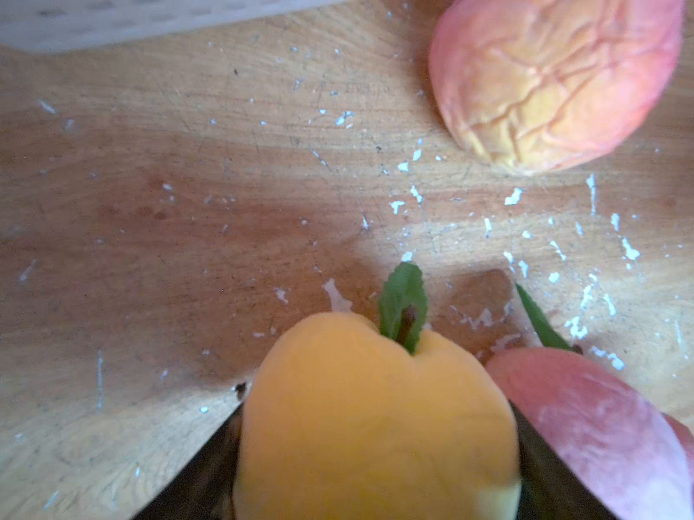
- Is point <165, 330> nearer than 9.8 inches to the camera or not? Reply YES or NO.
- YES.
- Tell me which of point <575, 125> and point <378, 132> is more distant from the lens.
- Point <378, 132>.
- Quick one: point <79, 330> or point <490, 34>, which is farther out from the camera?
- Point <79, 330>.
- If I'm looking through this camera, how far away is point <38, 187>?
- 4.1 inches.
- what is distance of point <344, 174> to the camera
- 4.9 inches.
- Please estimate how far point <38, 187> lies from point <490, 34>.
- 6.1 inches.
